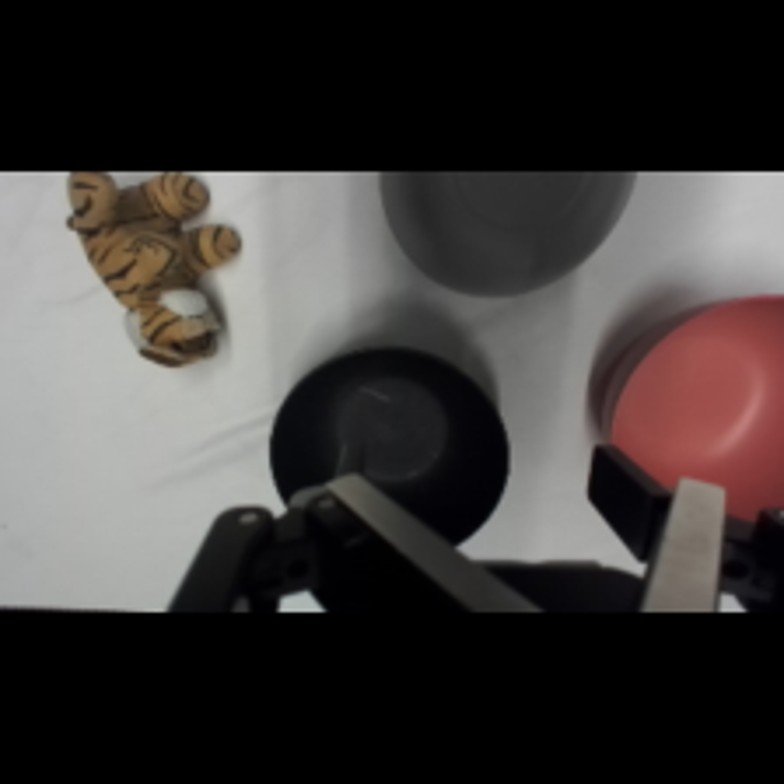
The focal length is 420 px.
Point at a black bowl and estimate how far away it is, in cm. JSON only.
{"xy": [390, 439], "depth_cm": 36.8}
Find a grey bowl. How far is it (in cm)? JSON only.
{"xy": [505, 229], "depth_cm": 25.7}
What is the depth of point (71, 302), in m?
0.345
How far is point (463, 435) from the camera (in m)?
0.351
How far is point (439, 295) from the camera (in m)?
0.332
